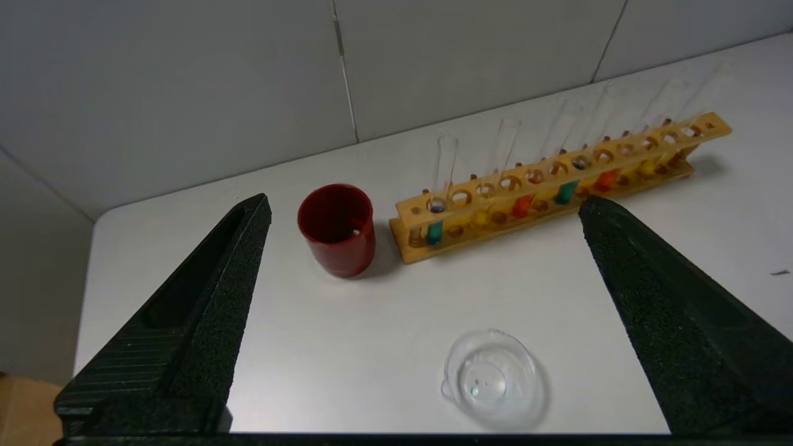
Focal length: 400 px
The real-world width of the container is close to 11.0 centimeters.
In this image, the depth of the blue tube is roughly 48.0 centimeters.
